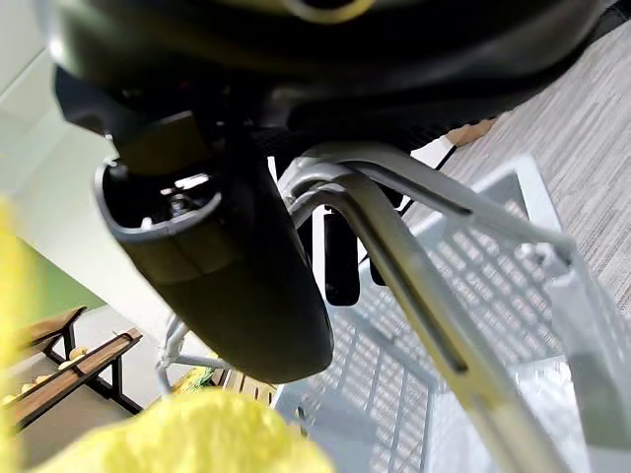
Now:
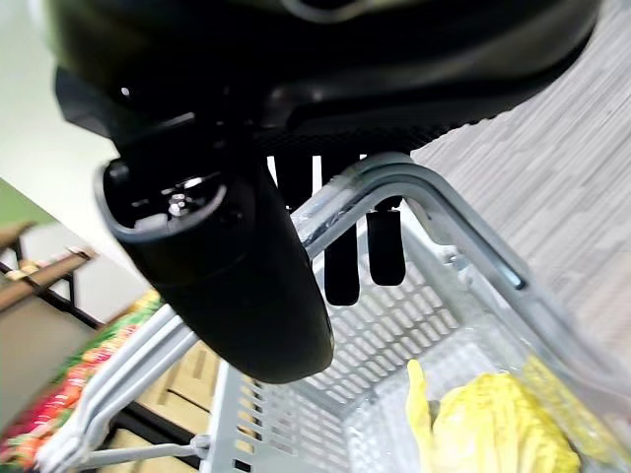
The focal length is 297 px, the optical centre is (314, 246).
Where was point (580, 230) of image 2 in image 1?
out of view
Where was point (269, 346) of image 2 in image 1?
on the gripper
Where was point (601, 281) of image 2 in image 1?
out of view
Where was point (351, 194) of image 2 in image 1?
moved
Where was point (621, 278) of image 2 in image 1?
out of view
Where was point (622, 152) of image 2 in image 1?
out of view
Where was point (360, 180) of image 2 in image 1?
moved
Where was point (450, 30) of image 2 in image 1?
on the gripper
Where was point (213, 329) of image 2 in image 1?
on the gripper
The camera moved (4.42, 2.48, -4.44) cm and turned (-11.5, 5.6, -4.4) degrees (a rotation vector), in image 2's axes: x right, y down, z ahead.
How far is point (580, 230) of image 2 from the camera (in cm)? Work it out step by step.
In image 1: out of view, so can't triangulate
Estimated depth ~ 80.7 cm
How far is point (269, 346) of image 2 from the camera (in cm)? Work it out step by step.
In image 1: it moves with the camera, so can't triangulate
Estimated depth ~ 7.2 cm
